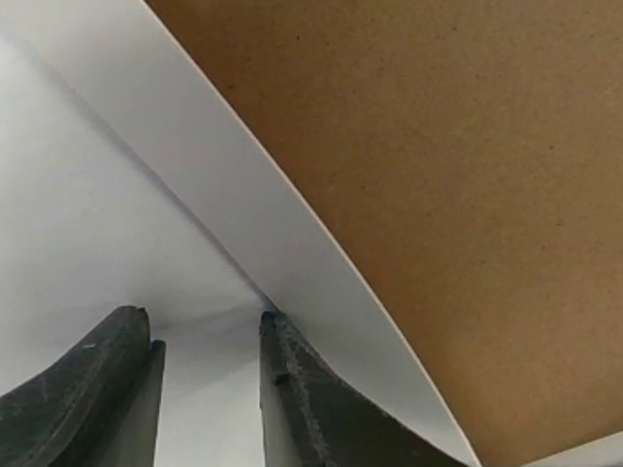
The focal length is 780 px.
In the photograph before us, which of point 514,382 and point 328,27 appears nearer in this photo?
point 328,27

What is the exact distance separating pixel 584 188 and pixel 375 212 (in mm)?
35

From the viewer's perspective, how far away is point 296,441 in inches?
3.42

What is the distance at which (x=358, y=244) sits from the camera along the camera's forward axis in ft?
0.461

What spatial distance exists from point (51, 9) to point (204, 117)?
2.9cm

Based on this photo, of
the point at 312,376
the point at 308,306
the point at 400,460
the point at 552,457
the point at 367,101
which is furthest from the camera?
the point at 552,457

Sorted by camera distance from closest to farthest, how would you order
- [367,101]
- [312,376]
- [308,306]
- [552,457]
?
[312,376] → [367,101] → [308,306] → [552,457]

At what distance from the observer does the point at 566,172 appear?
13.4 centimetres

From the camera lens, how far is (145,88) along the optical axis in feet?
0.406

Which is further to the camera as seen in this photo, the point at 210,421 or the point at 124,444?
the point at 210,421

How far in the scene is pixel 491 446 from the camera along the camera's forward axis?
0.549 ft

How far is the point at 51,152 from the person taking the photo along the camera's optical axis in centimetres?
13.0

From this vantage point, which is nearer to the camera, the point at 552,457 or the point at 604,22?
the point at 604,22

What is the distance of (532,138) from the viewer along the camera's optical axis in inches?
5.15

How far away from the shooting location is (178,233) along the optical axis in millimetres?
139

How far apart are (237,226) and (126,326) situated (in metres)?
0.027

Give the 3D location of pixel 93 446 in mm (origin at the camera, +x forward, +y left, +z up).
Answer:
(88, 26, -25)

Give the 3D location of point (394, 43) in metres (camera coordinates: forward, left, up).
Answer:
(0.122, -0.013, 0.029)

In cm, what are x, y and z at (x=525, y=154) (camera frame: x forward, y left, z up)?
(13.2, -3.5, 1.3)

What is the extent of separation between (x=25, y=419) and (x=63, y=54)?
61 millimetres

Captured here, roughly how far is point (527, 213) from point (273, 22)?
0.181 feet

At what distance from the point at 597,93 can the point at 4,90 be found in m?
0.096

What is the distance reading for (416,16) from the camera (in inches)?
4.72
